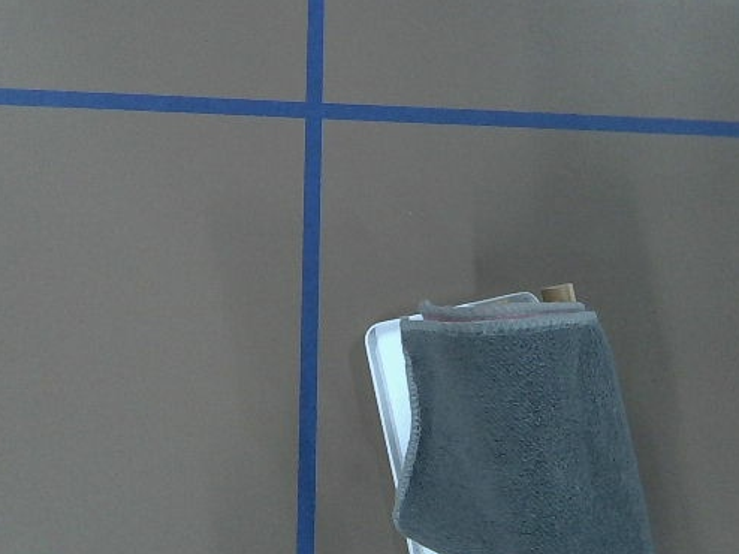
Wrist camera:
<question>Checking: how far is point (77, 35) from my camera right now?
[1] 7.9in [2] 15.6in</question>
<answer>2</answer>
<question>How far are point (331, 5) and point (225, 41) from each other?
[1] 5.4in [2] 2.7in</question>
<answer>2</answer>
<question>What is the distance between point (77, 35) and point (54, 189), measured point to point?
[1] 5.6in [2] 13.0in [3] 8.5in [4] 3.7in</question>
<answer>4</answer>
